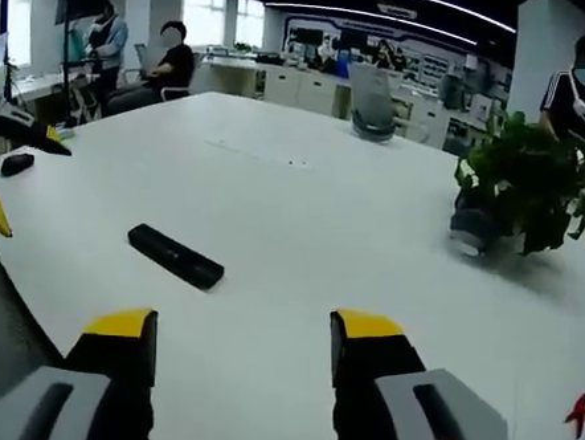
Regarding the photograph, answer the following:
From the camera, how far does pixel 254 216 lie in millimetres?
463

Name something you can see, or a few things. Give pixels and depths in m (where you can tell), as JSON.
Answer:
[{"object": "remote", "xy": [176, 255], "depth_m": 0.337}, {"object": "table", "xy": [352, 214], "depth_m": 0.520}, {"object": "potted green plant", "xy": [524, 180]}]

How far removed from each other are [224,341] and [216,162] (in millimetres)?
441

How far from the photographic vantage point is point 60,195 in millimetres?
396

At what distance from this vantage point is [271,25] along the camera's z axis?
5.073 m

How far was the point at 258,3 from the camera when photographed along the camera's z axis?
4764 millimetres

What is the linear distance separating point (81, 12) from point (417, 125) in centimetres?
296.3

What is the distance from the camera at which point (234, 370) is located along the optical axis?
24.4 centimetres

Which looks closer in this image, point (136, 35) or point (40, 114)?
point (40, 114)

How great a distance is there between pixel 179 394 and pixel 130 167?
1.613 ft

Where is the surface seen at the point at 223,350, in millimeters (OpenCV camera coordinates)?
(-66, 137, 260)

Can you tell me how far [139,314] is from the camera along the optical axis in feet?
0.316

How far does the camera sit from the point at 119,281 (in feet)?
0.967

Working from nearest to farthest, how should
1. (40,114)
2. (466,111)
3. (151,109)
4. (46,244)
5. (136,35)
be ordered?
(46,244), (151,109), (40,114), (466,111), (136,35)

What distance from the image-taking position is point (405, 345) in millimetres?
89

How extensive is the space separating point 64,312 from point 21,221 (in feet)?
0.778

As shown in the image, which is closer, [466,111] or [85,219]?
[85,219]

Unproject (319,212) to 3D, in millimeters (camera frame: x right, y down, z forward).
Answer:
(49, -13, 506)
